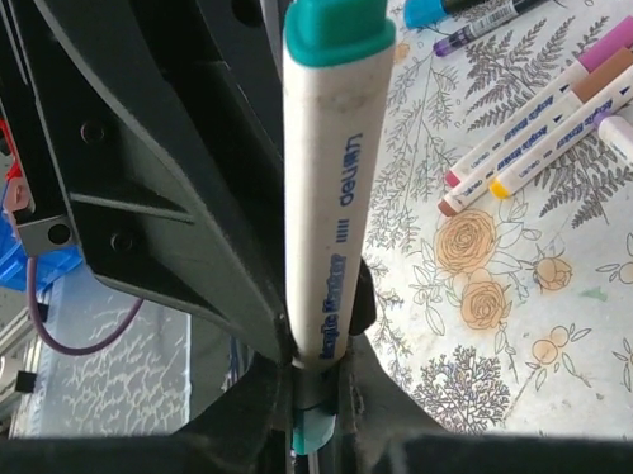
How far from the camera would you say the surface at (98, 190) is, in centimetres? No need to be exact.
About 14 cm.
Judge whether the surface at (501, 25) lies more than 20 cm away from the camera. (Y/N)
Y.
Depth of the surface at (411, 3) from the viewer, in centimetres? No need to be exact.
About 40 cm.
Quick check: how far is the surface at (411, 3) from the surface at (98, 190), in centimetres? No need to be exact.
About 32 cm.
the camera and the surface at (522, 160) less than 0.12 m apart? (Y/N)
N.
